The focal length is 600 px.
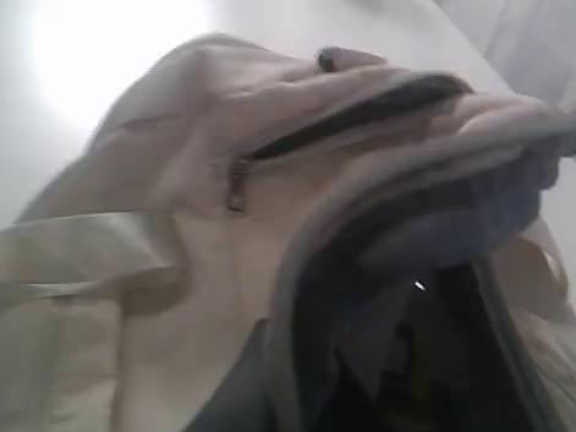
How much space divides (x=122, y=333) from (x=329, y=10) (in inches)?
29.29

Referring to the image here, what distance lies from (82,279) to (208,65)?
5.69 inches

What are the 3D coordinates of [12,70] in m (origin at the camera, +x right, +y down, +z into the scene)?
(-0.292, -0.154, 0.644)

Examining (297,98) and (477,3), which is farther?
(477,3)

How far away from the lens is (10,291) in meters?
0.35

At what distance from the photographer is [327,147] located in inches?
14.23

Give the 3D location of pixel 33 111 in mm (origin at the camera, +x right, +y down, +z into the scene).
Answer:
(-251, -103, 599)

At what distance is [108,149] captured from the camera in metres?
0.36

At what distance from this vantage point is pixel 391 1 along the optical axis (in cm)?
103.5

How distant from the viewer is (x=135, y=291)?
1.145 feet

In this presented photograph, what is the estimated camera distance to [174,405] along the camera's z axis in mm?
306

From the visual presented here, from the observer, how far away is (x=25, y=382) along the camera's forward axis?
31.2 centimetres

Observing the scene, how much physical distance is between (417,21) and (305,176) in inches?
28.35

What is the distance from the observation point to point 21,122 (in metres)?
0.58

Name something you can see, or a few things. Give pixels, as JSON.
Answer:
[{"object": "tags", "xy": [406, 382]}]

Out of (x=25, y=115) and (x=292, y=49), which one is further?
(x=292, y=49)

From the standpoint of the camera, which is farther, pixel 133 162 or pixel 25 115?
pixel 25 115

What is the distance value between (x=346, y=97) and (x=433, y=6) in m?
0.81
